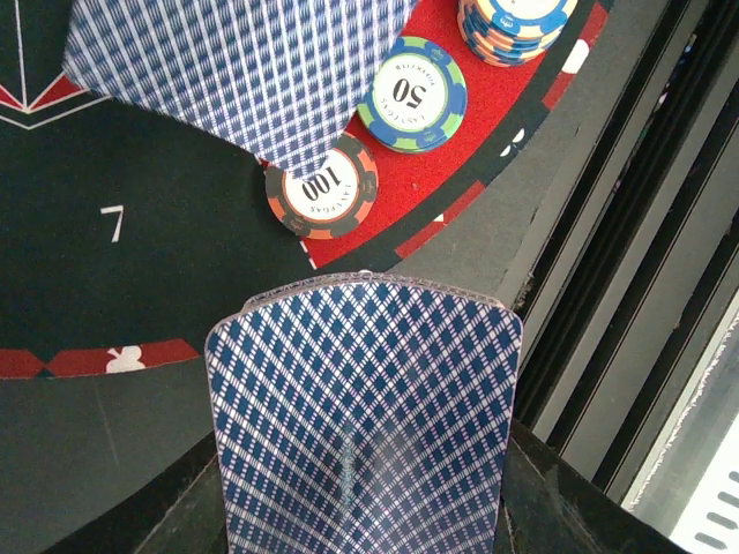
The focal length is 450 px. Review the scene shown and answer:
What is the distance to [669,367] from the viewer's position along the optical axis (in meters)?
0.20

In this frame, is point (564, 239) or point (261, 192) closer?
point (261, 192)

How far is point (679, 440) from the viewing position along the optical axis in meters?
0.21

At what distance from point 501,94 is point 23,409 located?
0.744 feet

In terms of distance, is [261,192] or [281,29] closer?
[281,29]

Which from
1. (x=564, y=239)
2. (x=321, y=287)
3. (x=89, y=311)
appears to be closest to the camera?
(x=321, y=287)

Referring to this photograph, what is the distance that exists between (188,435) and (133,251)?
0.08 metres

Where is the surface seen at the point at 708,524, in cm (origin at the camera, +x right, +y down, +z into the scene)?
(16.2, 11.7, 21.5)

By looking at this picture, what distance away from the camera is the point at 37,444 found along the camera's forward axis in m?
0.18

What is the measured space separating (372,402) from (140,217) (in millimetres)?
133

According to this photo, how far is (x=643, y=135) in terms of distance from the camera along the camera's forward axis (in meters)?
0.19

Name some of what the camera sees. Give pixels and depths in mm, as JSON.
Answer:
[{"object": "card deck", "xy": [364, 394], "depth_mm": 81}, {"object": "green-and-blue chip", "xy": [412, 95], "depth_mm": 164}]

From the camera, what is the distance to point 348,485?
0.276 feet

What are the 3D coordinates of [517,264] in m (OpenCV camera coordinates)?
(0.063, -0.006, 0.193)

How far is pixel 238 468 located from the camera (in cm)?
7.4

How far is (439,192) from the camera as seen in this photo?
0.599 feet

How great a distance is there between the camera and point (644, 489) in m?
0.21

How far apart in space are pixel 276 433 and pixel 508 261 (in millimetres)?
140
